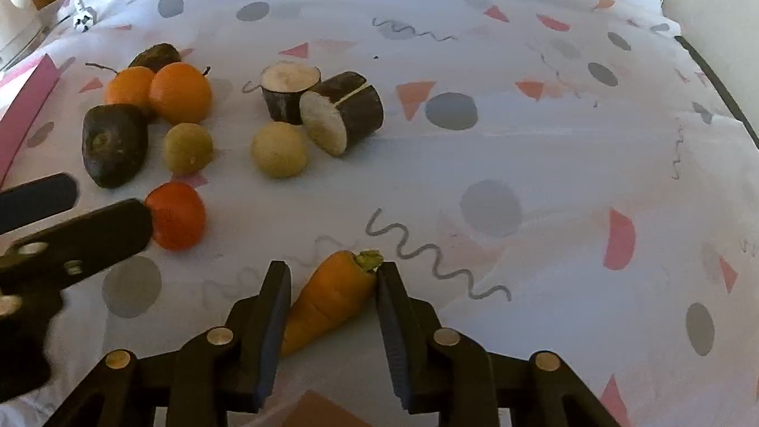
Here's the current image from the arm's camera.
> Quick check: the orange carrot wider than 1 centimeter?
yes
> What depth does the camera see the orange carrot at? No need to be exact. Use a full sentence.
Relative to the camera, the orange carrot sits at a depth of 11 centimeters.
